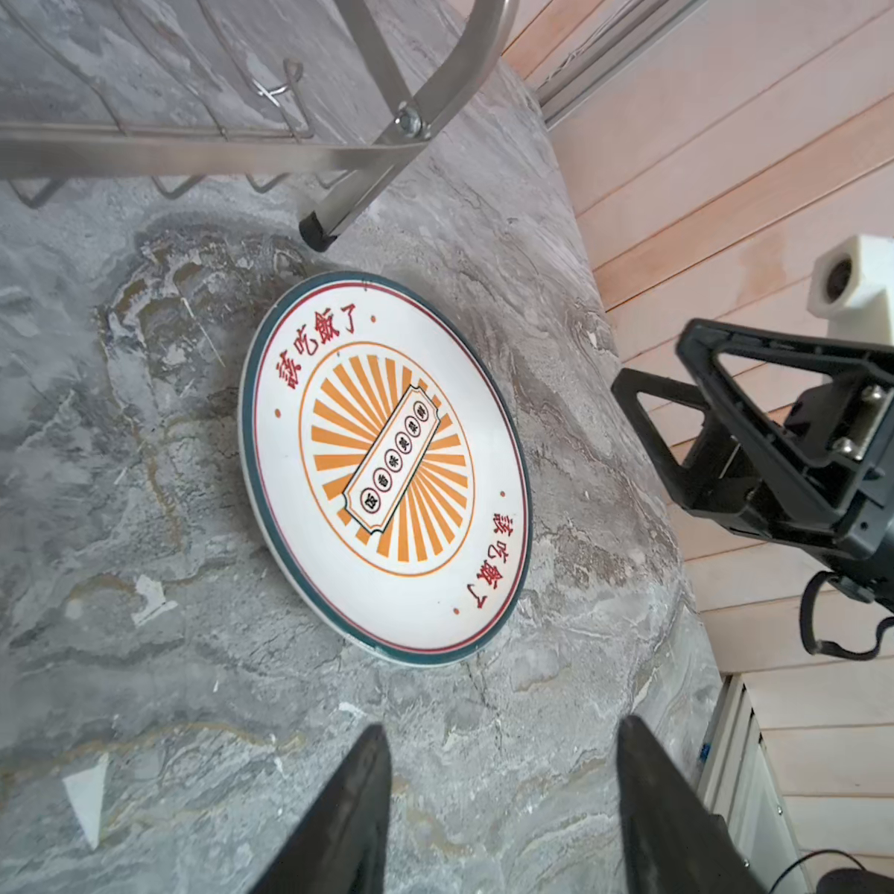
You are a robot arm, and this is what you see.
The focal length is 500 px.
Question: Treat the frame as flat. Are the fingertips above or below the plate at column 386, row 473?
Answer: Below

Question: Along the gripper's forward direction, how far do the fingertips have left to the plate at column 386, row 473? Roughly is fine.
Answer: 15 cm

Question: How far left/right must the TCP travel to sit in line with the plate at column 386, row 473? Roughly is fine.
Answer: Left 6 cm

